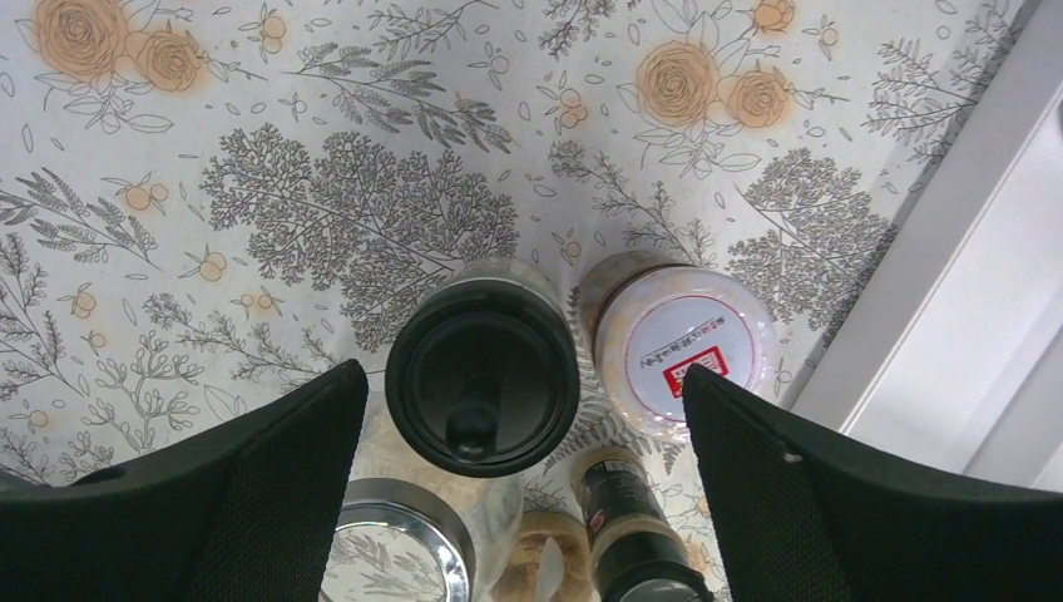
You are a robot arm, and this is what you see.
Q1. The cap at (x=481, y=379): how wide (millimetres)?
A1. 60 mm.

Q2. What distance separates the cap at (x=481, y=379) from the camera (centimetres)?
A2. 15.5 cm.

